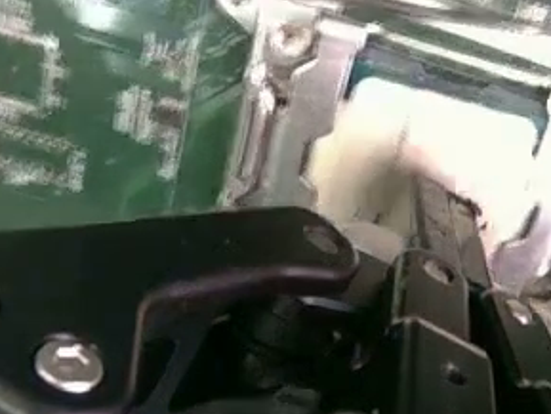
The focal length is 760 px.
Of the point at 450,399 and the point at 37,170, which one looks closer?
the point at 450,399

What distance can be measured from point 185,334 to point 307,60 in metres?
0.079

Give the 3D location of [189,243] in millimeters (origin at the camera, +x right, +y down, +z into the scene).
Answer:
(-11, 5, 99)

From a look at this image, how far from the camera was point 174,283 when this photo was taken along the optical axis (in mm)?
90

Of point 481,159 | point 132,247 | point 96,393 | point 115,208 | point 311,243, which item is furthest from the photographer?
point 115,208

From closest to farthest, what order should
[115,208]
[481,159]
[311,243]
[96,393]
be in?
[96,393] → [311,243] → [481,159] → [115,208]

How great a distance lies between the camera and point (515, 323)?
11.8 cm

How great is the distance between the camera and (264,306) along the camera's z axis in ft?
0.353

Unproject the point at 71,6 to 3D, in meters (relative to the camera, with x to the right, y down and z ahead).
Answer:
(-0.043, -0.042, 0.170)

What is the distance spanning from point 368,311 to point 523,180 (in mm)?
62

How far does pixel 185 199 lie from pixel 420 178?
0.056 meters

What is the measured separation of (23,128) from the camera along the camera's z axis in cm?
18.3

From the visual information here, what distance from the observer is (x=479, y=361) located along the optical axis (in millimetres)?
95

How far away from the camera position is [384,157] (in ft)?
0.525

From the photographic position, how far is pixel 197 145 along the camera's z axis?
17.6 cm

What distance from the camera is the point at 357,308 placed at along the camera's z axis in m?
0.114

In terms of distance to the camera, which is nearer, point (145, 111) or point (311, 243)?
point (311, 243)

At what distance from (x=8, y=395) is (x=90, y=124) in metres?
0.119

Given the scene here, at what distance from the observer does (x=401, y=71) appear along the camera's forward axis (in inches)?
6.12

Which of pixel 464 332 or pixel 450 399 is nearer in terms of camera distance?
pixel 450 399

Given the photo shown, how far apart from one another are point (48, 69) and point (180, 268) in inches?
3.90

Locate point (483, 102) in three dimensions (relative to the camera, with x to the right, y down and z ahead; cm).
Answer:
(4.3, -2.2, 15.3)

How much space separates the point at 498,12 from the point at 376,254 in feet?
0.195
